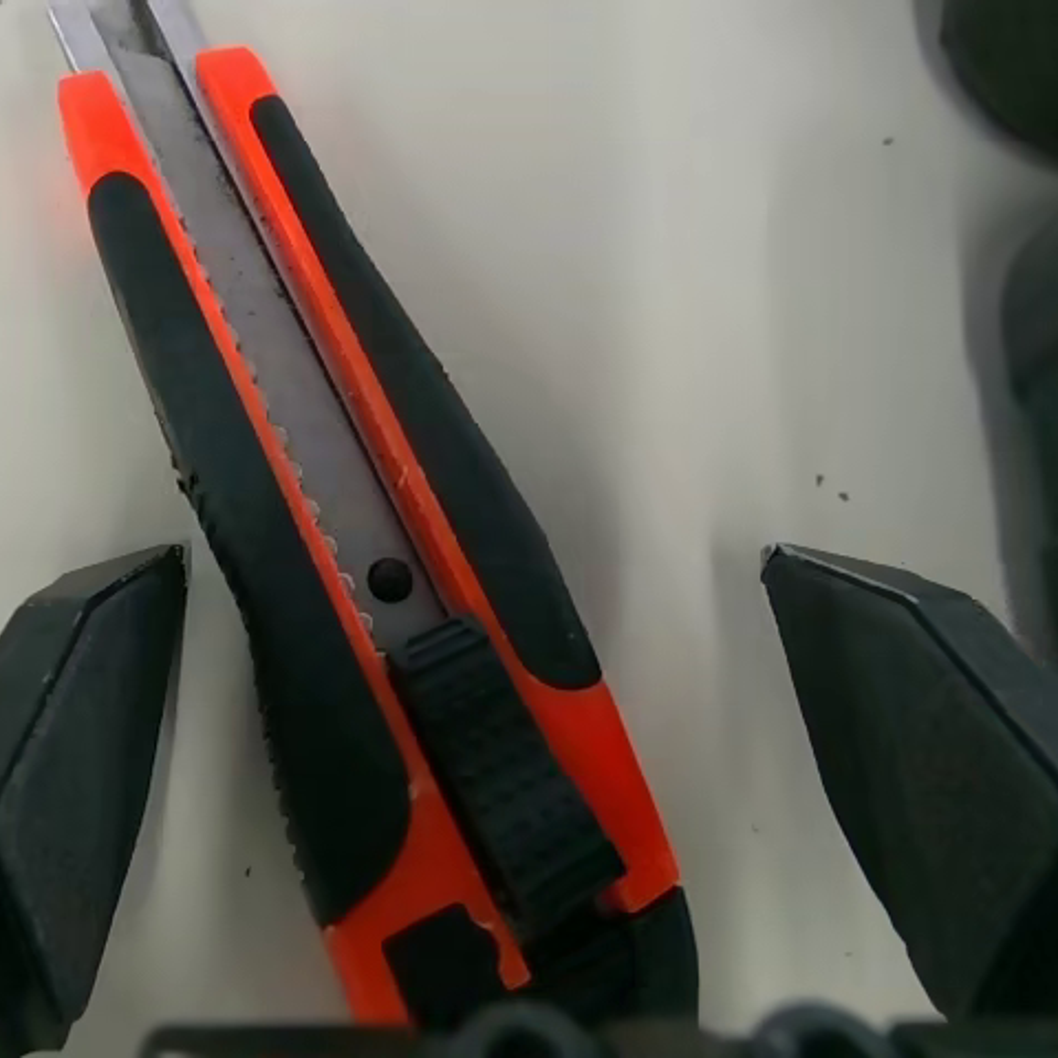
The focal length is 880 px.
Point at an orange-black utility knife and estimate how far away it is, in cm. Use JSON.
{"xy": [483, 854], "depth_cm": 7.8}
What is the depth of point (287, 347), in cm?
10.2
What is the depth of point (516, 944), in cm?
7.7
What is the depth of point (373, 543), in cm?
9.3
